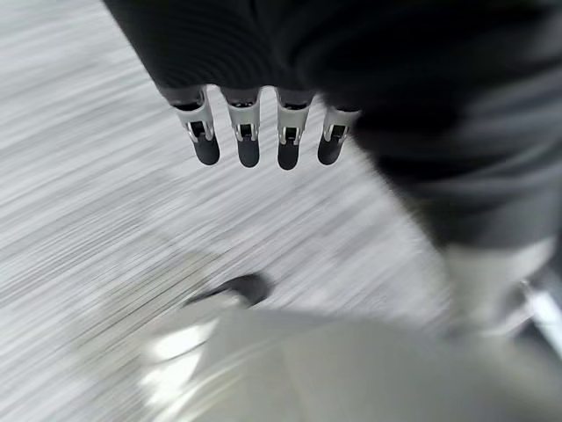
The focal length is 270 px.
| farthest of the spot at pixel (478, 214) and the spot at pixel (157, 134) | The spot at pixel (157, 134). |
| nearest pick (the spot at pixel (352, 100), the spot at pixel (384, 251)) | The spot at pixel (352, 100). |
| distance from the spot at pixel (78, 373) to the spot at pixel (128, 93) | 0.611m. |
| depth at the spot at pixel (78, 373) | 0.511m. |
